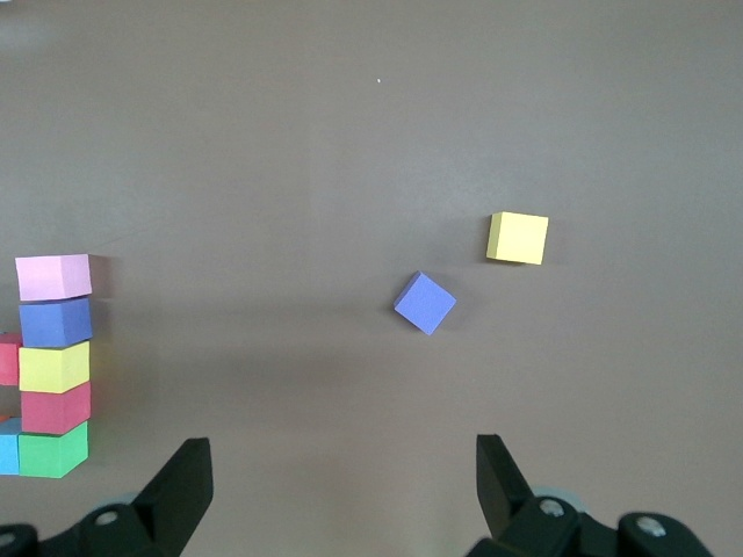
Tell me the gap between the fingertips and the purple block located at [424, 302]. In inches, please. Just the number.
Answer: 17.3
